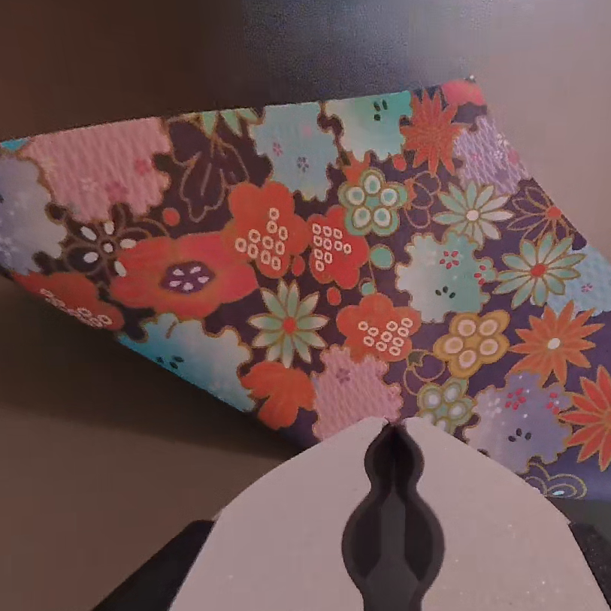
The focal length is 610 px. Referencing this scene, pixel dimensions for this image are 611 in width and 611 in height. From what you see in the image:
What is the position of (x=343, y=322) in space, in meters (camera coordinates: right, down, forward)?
(0.010, 0.006, 0.146)

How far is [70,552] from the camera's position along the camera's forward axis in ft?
0.447

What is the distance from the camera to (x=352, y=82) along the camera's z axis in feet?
0.589

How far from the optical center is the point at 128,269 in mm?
129

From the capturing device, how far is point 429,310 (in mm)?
150

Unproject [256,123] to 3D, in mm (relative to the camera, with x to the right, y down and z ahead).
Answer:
(-8, -34, 142)

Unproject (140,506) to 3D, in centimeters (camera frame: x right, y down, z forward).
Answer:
(-3.7, 4.8, 14.0)

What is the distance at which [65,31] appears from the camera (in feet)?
0.607

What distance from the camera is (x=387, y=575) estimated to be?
131mm

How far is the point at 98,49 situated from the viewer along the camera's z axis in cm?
18.3

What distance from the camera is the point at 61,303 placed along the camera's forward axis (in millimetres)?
130

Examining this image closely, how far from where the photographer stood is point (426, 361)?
14.5cm
